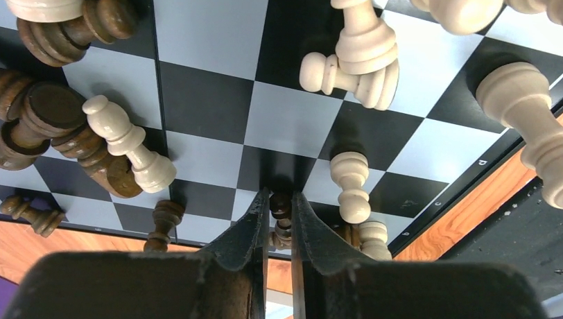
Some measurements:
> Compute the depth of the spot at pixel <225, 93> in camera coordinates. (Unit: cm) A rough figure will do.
approx. 11cm
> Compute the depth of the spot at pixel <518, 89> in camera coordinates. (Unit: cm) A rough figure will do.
approx. 9cm
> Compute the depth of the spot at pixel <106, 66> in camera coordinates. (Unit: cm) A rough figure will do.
approx. 10cm
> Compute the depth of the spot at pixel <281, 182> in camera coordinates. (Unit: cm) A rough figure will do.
approx. 14cm
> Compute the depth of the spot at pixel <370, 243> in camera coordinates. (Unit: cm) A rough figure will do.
approx. 16cm
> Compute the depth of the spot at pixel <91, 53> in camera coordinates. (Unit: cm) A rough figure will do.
approx. 10cm
